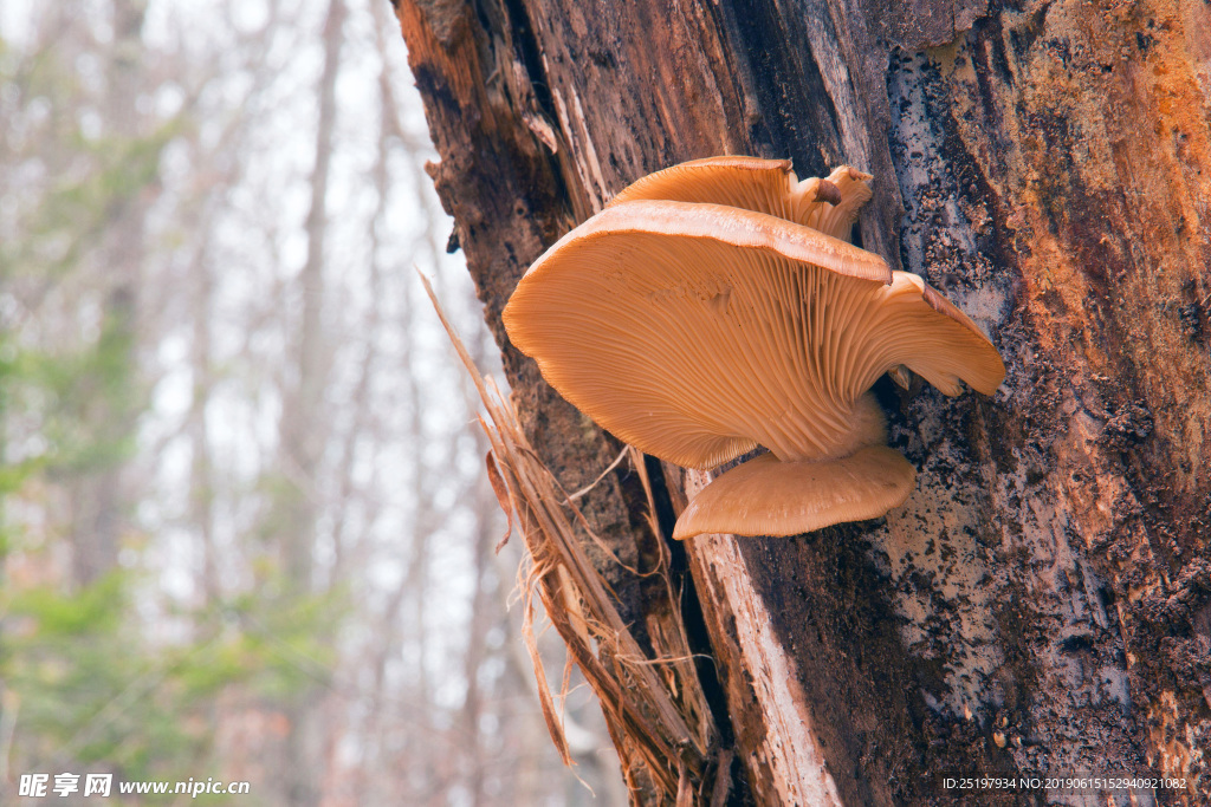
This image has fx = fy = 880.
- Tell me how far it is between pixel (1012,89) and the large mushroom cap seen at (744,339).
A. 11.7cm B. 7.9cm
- B
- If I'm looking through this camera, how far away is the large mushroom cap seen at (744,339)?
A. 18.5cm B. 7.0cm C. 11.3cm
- A
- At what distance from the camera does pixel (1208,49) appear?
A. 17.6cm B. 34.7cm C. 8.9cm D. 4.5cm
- A
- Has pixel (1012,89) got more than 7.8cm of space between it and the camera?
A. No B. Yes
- B
